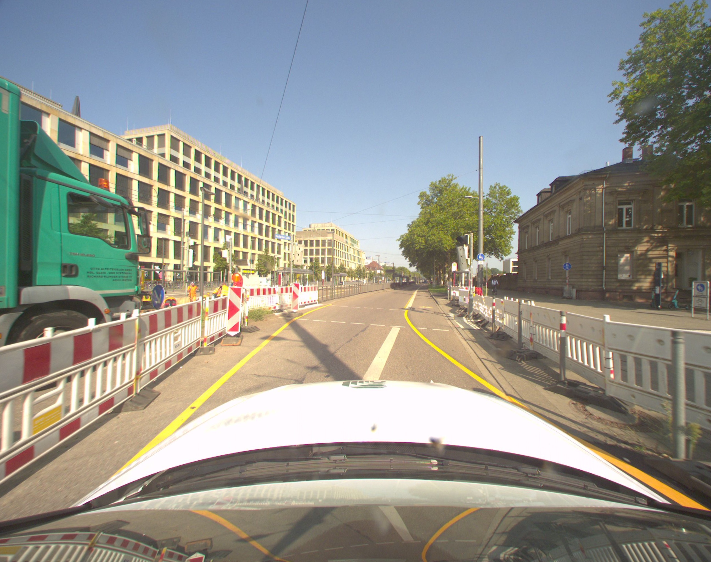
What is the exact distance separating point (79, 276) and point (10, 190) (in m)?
1.32

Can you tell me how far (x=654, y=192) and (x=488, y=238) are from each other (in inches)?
945

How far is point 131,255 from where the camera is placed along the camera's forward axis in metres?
4.65

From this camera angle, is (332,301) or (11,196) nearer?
(11,196)

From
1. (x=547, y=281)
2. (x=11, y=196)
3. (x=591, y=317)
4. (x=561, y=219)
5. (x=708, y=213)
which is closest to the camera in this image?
(x=11, y=196)

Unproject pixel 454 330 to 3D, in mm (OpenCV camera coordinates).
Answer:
(3184, 1704, 9046)

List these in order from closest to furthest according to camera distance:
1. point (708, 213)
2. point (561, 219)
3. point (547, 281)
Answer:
point (708, 213)
point (561, 219)
point (547, 281)

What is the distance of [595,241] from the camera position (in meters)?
20.8

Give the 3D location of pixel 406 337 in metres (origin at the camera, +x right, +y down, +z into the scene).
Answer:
(1.30, 1.63, 7.51)

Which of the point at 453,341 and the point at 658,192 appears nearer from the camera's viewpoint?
the point at 453,341

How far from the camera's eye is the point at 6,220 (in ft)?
9.81

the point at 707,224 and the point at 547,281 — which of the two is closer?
the point at 707,224

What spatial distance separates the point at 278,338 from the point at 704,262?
2965 cm

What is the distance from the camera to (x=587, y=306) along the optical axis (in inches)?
672

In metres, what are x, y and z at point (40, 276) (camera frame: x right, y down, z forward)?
(-4.09, -0.04, 3.40)

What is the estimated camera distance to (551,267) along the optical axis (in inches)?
1077

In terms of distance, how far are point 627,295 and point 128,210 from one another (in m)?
28.9

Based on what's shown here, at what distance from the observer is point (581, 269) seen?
21.4m

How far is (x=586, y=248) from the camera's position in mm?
21001

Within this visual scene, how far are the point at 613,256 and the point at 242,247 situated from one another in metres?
58.1

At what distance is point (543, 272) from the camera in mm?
28509

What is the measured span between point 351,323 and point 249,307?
371 cm

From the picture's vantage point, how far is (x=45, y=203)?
3480 mm
